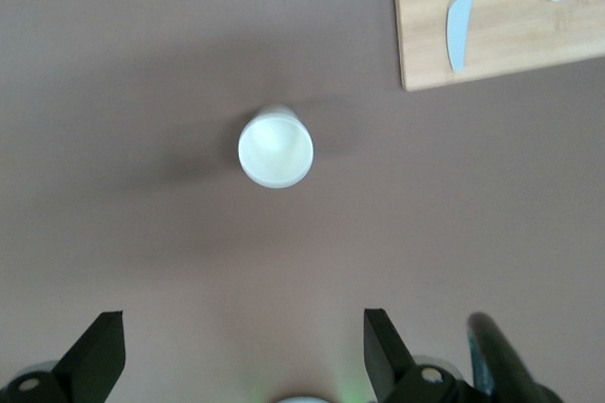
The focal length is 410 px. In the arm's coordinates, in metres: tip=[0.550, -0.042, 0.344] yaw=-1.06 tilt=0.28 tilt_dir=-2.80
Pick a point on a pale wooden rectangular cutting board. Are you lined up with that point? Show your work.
Pale wooden rectangular cutting board: pixel (522, 32)
Where the gripper would land: (270, 117)
Offset right in the picture ~ 0.269 m
Offset up in the picture ~ 0.085 m
Picture right, in the arm's axes = (cos(yaw), sin(yaw)) = (cos(-1.06), sin(-1.06)) = (0.489, -0.872)
Picture up, in the arm's axes = (-sin(yaw), cos(yaw)) = (0.872, 0.489)
Move = offset right * picture right + offset up * picture up = 0.269 * (0.489, -0.872) + 0.085 * (0.872, 0.489) = (0.206, -0.193) m
New position = tip + move = (0.550, -0.042) + (0.206, -0.193) = (0.756, -0.235) m
Length of the move = sqrt(0.206**2 + (-0.193)**2) = 0.282 m
Lined up (within 0.02 m)? 0.282 >= 0.02, so no
